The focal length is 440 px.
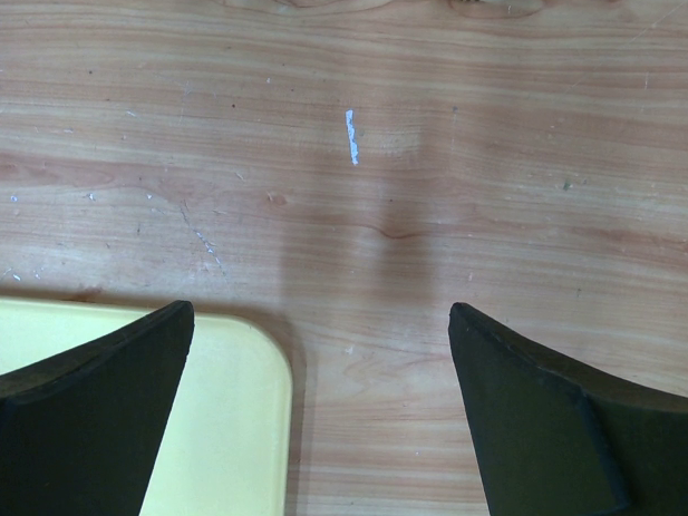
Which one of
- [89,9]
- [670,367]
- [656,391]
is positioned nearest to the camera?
[656,391]

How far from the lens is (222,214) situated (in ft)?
0.703

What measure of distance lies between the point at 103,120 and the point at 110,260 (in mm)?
69

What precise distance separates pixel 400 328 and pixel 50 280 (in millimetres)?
181

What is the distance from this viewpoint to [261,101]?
0.678 feet

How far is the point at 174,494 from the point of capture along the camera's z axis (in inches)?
9.14

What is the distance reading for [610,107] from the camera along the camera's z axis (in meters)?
0.207

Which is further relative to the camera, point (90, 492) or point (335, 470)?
point (335, 470)

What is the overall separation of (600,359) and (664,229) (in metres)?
0.073

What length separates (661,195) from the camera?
0.213 metres

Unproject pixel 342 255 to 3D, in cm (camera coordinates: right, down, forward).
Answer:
(-0.1, -0.1, 21.7)

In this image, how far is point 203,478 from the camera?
0.759 feet

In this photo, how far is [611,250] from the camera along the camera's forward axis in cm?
21.7

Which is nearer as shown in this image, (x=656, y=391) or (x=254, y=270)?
(x=656, y=391)

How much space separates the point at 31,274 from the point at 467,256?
0.222m

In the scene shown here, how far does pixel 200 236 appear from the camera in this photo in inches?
8.50

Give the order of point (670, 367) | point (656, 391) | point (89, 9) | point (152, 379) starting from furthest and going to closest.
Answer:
1. point (670, 367)
2. point (89, 9)
3. point (152, 379)
4. point (656, 391)

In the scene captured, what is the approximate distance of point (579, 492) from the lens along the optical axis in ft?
0.239

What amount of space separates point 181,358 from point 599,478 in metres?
0.118

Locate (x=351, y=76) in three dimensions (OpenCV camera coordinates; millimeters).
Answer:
(4, -86, 205)

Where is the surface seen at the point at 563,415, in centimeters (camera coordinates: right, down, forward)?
(3.9, 2.8, 7.7)

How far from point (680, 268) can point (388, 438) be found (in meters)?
0.173

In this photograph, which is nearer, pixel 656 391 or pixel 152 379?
pixel 656 391
